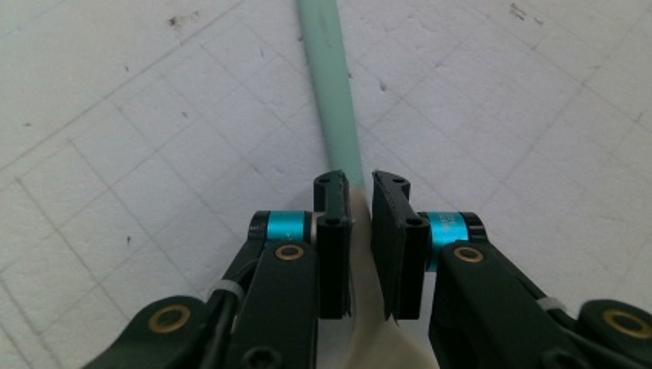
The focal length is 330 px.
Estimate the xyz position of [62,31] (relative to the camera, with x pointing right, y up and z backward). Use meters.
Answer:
(-0.107, 0.062, -0.134)

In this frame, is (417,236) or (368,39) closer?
(417,236)

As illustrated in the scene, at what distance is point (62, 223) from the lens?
0.110 m

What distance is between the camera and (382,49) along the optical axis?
136 mm

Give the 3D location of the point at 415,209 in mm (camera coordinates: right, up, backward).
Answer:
(31, -9, -116)

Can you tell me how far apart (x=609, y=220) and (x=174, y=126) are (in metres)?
0.160

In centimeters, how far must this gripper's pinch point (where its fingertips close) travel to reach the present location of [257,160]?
3.8

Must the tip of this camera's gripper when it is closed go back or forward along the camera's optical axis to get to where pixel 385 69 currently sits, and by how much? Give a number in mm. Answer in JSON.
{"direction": "forward", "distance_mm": 20}

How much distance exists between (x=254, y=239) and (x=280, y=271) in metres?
0.020

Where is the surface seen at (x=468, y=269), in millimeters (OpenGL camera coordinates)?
(27, -16, -64)

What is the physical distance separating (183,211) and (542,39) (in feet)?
0.525

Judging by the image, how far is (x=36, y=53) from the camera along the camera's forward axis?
0.428 feet

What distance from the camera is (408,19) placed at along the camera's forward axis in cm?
14.2

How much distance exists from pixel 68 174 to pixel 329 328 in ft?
0.340

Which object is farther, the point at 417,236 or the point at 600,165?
the point at 600,165

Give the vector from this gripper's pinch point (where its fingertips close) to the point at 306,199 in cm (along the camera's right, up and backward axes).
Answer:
(-1.6, 0.2, -0.2)

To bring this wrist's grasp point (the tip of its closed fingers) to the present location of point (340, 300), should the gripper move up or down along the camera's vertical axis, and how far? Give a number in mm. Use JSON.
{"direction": "down", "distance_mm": 19}

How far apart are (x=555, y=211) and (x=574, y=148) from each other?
2.8cm

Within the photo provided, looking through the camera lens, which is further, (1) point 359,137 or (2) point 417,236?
(1) point 359,137

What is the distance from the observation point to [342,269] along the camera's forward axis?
7.4cm

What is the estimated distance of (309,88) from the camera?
129 millimetres

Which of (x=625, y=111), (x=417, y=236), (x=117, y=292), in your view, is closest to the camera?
(x=417, y=236)

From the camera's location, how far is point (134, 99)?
12.6 centimetres

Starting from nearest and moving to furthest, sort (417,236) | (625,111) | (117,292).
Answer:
(417,236)
(117,292)
(625,111)

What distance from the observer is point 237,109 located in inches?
4.95

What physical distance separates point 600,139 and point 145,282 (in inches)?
6.75

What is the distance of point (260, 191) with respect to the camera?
11.6 centimetres
